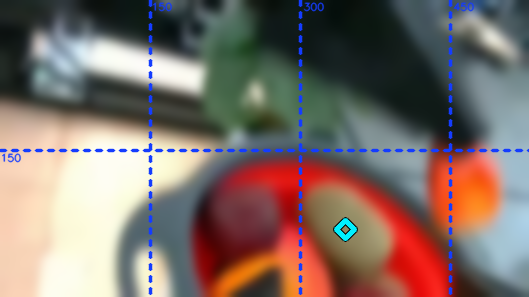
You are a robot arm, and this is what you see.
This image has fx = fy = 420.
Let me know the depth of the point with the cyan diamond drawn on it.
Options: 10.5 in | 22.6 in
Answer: 10.5 in
